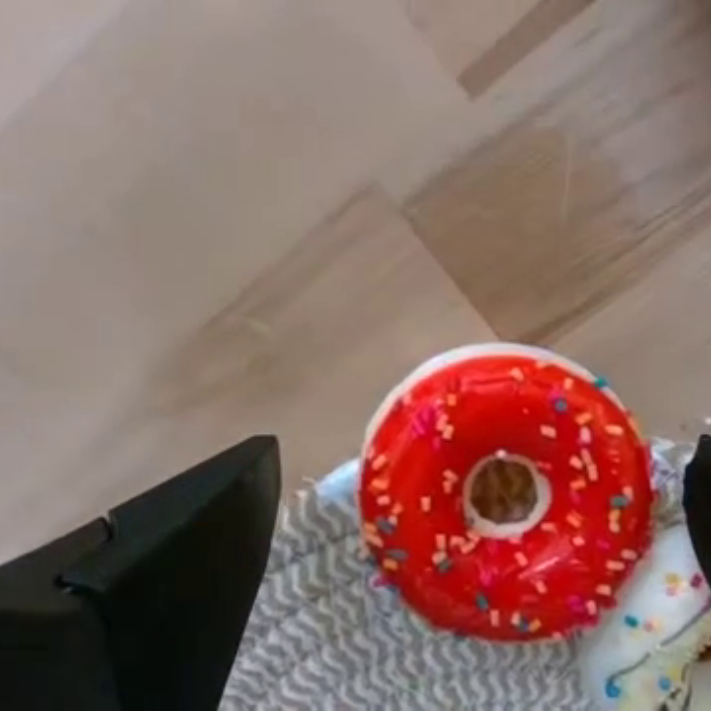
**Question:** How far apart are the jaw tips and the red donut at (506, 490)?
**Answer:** About 0.013 m.

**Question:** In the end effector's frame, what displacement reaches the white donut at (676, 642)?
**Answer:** The white donut at (676, 642) is 0.028 m right, 0.021 m down and 0.017 m back.

